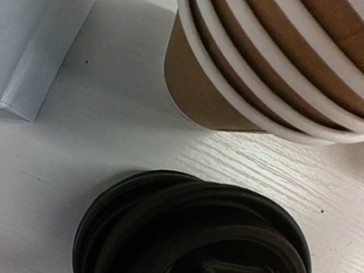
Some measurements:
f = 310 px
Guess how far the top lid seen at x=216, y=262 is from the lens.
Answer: 0.095m
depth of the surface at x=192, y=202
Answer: 0.105m
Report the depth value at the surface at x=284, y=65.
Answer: 0.060m
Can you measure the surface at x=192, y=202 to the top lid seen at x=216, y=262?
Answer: 0.022m
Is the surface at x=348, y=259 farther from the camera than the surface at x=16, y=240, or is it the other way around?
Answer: the surface at x=348, y=259
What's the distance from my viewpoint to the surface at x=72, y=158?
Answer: 0.159m
